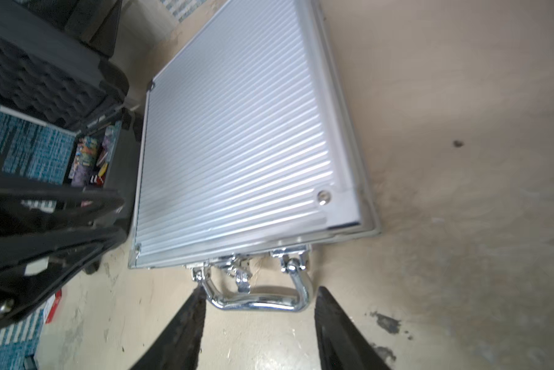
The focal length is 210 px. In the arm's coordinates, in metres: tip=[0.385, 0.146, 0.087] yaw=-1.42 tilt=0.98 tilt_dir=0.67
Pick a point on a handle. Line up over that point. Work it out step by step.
Handle: at (262, 302)
Spot straight below the gripper: (320, 288)
Gap right in the picture ≈ -0.048 m
Gap up in the picture ≈ -0.012 m
Picture right, in the arm's axes = (cos(yaw), sin(yaw)) = (cos(-1.42), sin(-1.42)) = (0.150, -0.989)
Picture up, in the arm's axes = (-sin(yaw), cos(yaw)) = (0.989, 0.150)
Move = gap right · picture right + gap up · picture up = -0.048 · (0.150, -0.989) + (-0.012) · (0.989, 0.150) = (-0.019, 0.046) m
New position = tip + move = (0.385, 0.146) + (-0.019, 0.046) = (0.366, 0.192) m
Length of the move = √((-0.019)² + 0.046²) = 0.050 m
Lined up before the move (within 0.02 m)? 0.050 ≥ 0.02, so no
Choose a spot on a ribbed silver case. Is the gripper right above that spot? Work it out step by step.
Ribbed silver case: at (250, 139)
Spot straight below the gripper: (320, 288)
Gap right in the picture ≈ -0.014 m
Gap up in the picture ≈ 0.088 m
Picture right, in the arm's axes = (cos(yaw), sin(yaw)) = (cos(-1.42), sin(-1.42)) = (0.150, -0.989)
Picture up, in the arm's axes = (-sin(yaw), cos(yaw)) = (0.989, 0.150)
Move = gap right · picture right + gap up · picture up = -0.014 · (0.150, -0.989) + 0.088 · (0.989, 0.150) = (0.085, 0.027) m
New position = tip + move = (0.385, 0.146) + (0.085, 0.027) = (0.470, 0.173) m
Length of the move = √(0.085² + 0.027²) = 0.089 m
Lined up (within 0.02 m)? 0.089 ≥ 0.02, so no
